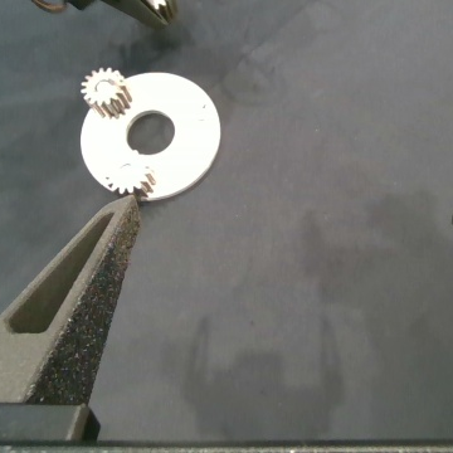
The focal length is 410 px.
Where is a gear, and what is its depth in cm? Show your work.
Pixel: (106, 93)
Edges: (97, 71), (115, 116)
Size in pixels = √((115 − 97)² + (116 − 71)²) = 48 px
Physical size ≈ 4.6 cm
Depth = focal length × physical size ÷ size in pixels = 410 × 4.6 ÷ 48 = 39.3 cm
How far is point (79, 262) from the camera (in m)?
0.097
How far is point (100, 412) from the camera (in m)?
0.343
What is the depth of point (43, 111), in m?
0.423
